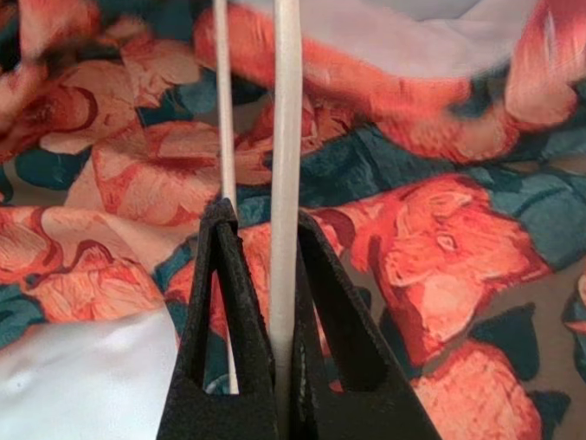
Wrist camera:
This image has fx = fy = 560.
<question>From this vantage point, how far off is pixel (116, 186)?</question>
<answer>11 in</answer>
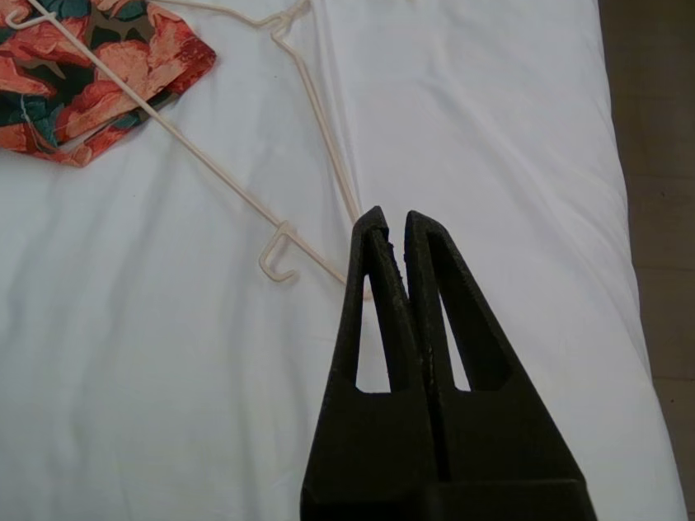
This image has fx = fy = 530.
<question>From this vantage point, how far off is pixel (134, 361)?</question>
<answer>12 in</answer>
